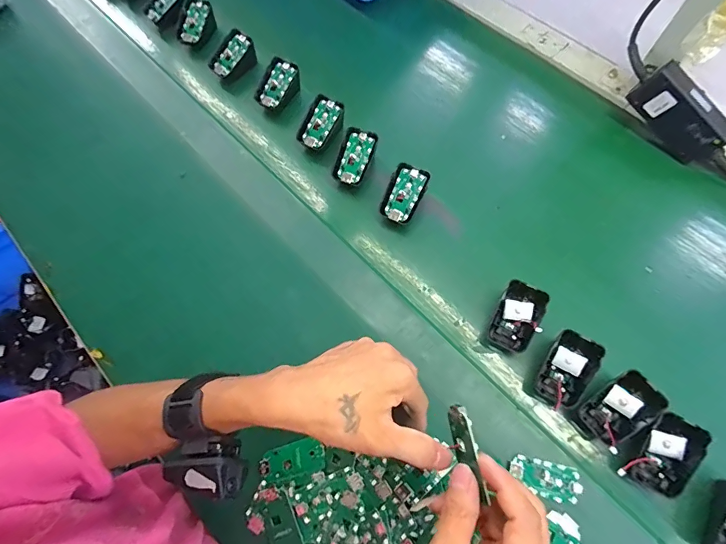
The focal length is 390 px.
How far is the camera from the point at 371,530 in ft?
1.145

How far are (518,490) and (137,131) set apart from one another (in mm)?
636

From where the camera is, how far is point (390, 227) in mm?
485

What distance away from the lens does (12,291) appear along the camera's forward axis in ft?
2.411

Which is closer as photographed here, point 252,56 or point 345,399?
point 345,399

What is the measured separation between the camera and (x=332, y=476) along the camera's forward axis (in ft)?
1.206

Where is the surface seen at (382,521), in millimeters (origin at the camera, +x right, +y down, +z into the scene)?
(17, 223, 348)

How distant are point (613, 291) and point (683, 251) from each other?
0.088m

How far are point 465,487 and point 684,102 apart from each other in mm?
494

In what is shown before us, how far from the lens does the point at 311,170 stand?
0.518 metres

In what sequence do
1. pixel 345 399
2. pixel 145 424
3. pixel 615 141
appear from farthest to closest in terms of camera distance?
pixel 615 141, pixel 145 424, pixel 345 399

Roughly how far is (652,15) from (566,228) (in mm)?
246

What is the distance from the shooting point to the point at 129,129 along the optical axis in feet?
1.855

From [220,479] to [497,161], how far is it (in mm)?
480

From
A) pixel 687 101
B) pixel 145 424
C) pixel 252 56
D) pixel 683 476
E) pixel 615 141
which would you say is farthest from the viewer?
pixel 252 56

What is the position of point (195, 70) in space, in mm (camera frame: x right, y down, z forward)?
(-261, -314, 610)

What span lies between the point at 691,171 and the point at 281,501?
60.9cm

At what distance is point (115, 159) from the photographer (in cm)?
57.5

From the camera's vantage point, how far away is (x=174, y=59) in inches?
24.13

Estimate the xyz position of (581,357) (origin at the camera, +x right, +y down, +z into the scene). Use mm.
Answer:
(218, 85, 389)

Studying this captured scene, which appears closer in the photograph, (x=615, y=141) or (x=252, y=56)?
(x=615, y=141)

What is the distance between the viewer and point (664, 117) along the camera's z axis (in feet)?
1.540
